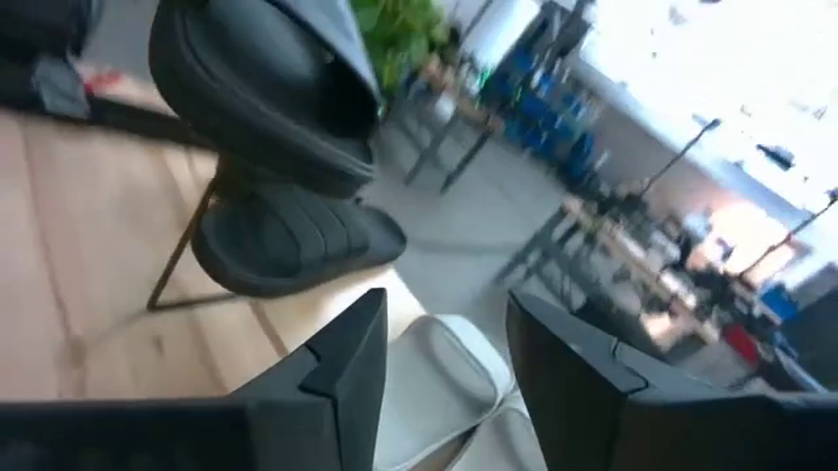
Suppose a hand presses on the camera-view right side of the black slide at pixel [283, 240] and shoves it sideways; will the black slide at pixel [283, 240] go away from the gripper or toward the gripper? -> away from the gripper
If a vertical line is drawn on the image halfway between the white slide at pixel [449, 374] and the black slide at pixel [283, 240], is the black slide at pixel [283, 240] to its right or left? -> left
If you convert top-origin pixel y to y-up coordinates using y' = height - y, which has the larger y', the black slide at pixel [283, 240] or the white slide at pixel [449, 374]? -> the black slide
